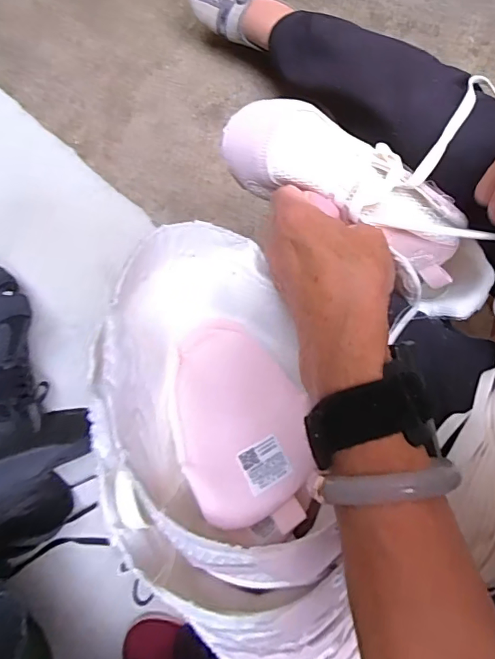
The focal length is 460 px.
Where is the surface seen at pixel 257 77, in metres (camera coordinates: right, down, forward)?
(0.012, -0.396, 0.664)

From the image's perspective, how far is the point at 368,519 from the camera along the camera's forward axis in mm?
193

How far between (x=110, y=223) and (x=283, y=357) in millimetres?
480

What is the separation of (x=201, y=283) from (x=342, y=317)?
132mm

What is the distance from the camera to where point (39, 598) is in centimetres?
75.6

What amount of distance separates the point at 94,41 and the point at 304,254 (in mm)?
682

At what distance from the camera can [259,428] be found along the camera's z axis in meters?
0.31

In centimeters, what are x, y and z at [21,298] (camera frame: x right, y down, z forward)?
(-27.1, -4.9, 63.9)

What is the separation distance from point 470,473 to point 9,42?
86.5cm

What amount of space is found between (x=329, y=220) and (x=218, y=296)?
10.4cm

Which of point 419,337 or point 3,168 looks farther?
point 3,168

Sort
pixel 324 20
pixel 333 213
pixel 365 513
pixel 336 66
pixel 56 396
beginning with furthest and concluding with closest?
pixel 56 396 → pixel 324 20 → pixel 336 66 → pixel 333 213 → pixel 365 513

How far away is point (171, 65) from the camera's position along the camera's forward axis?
67.8cm

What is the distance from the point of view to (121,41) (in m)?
0.69

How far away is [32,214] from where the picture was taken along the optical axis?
2.400 ft

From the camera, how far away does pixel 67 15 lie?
704 mm

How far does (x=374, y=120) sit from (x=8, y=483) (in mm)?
578

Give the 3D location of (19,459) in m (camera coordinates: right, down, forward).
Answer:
(-0.248, 0.132, 0.635)

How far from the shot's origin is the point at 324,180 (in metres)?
0.29

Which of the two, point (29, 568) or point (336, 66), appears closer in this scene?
point (336, 66)

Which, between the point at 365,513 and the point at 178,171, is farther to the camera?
the point at 178,171

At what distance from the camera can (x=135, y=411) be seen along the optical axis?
0.28 meters

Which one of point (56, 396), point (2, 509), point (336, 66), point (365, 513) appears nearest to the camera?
point (365, 513)
